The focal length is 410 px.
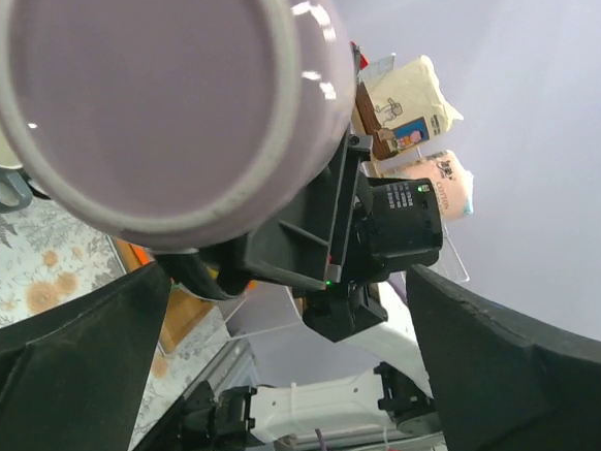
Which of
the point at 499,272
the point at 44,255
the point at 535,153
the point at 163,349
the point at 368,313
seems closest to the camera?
the point at 368,313

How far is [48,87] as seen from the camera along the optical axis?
92 millimetres

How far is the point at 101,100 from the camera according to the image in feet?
0.303

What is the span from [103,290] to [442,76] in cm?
72.6

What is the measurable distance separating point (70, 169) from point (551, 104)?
771 millimetres

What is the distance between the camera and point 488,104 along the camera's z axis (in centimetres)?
69.8

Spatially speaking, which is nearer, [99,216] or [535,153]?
[99,216]

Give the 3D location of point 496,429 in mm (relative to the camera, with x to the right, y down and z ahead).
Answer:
(41, 43, 86)

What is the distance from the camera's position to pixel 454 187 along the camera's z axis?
0.585 meters

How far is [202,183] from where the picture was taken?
0.303 feet

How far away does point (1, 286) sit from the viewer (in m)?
0.445

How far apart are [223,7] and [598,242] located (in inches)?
32.09

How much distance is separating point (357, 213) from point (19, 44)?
23.5cm

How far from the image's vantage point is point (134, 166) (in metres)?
0.095

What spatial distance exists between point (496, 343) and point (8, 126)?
0.119 m

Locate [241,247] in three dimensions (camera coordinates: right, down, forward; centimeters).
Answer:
(-2.1, 0.8, 14.5)

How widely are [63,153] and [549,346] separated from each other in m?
0.112

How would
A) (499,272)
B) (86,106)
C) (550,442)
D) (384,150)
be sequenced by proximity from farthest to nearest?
(499,272) > (384,150) > (86,106) > (550,442)

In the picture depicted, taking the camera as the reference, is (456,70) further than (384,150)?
Yes

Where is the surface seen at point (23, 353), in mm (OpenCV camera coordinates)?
(-48, 22, 68)

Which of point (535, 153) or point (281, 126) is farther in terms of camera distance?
point (535, 153)

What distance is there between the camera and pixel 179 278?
128mm

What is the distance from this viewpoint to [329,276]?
0.221 m
